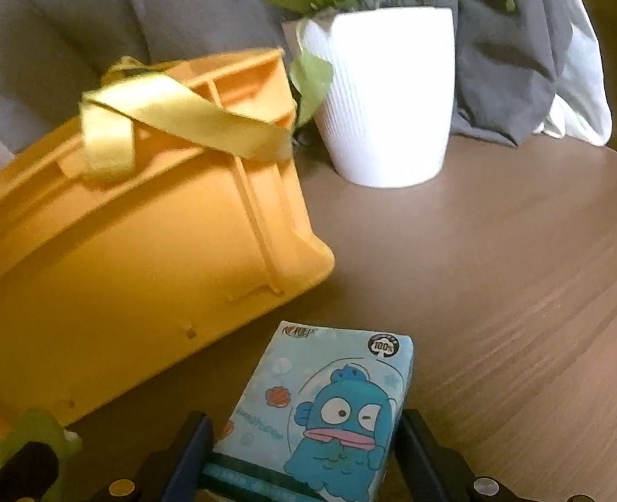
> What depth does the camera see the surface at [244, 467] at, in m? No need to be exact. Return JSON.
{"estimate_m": 0.09}
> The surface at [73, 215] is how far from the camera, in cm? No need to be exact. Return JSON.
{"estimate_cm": 13}
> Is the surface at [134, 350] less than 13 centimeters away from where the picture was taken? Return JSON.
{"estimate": false}
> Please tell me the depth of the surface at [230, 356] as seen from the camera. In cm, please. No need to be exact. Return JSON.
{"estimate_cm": 20}
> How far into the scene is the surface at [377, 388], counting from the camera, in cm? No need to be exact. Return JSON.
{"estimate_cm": 10}
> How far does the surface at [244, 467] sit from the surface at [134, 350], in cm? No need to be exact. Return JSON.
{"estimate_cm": 13}
